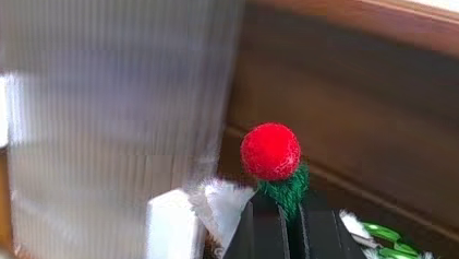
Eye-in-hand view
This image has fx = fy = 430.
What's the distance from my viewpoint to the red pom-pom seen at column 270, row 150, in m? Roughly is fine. Roughly 0.09m.
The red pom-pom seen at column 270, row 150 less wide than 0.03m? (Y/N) Y.
